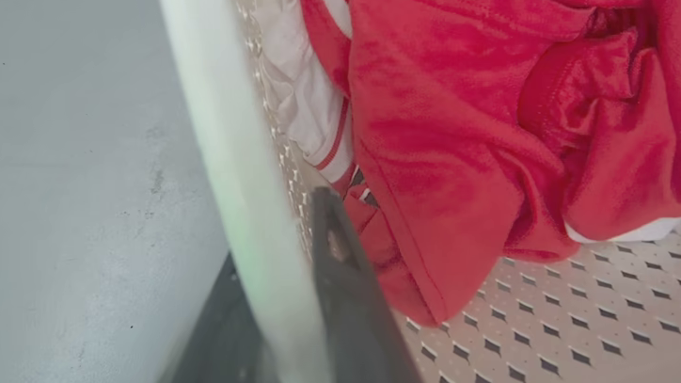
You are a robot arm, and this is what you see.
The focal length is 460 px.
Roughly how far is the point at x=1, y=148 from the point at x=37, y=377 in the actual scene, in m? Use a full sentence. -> The Euclidean distance from the point at x=1, y=148 to the point at x=37, y=377 measures 0.205 m.
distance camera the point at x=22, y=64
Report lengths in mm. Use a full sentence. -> The depth of the point at x=22, y=64 is 351 mm.
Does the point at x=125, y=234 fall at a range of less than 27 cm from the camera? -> No
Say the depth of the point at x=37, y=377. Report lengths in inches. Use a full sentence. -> Looking through the camera, the point at x=37, y=377 is about 15.4 in away.
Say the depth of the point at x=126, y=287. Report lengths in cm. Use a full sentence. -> The z-distance from the camera to the point at x=126, y=287 is 38.9 cm.
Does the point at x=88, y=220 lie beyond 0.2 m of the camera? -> Yes
